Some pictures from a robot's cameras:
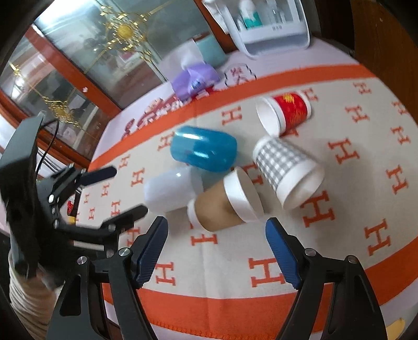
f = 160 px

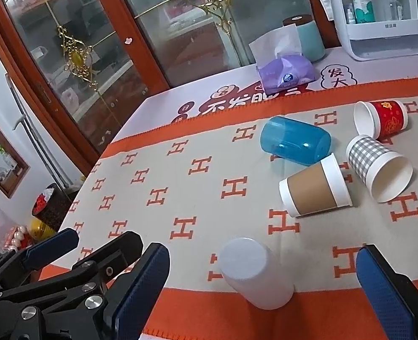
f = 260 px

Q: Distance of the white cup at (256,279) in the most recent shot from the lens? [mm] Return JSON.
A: {"answer_mm": 231}
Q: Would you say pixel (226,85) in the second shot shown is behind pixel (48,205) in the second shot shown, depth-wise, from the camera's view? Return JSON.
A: {"answer": false}
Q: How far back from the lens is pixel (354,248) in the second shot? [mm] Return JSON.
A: {"answer_mm": 281}
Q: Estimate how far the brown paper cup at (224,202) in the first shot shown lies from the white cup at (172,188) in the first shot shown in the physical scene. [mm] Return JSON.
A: {"answer_mm": 99}
